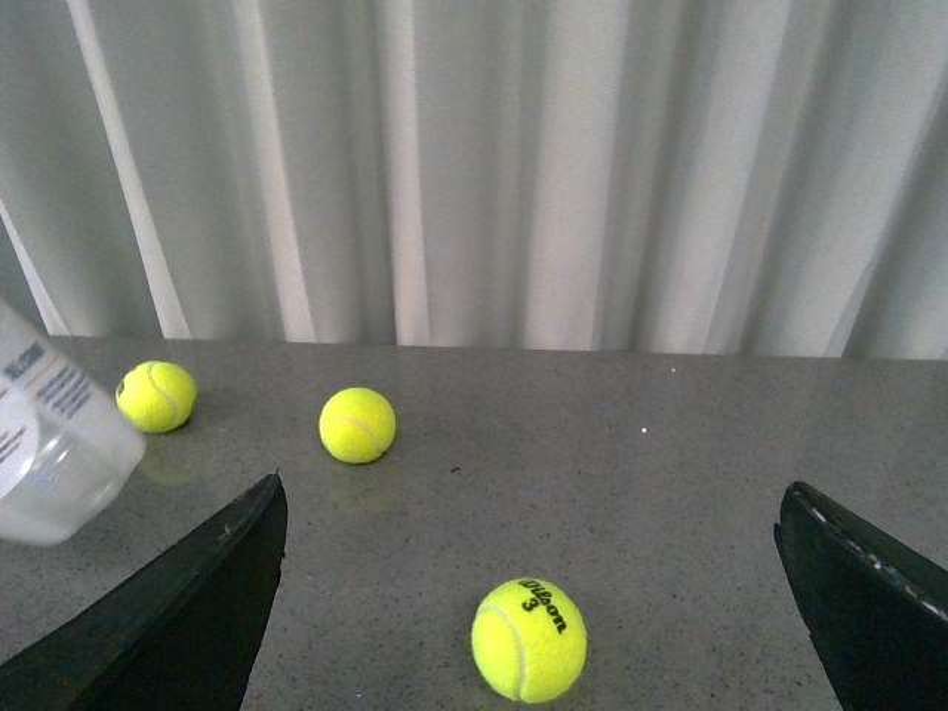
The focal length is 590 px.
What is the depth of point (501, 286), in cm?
73.0
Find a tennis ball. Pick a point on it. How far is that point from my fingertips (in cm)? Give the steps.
Where the fingertips would meet: at (521, 495), depth: about 10.0 cm
Tennis ball: at (528, 633), depth: about 31.9 cm
Ahead = object depth - fingertip depth = 31.9 - 10.0 = 21.9 cm
Right of the fingertips: about 2.1 cm
Down from the fingertips: about 12.4 cm
Straight-line distance = sqrt(ahead^2 + right^2 + down^2) = sqrt(21.9^2 + 2.1^2 + 12.4^2) = 25.3 cm
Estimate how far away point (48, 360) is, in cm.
34.8
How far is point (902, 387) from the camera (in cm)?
67.4
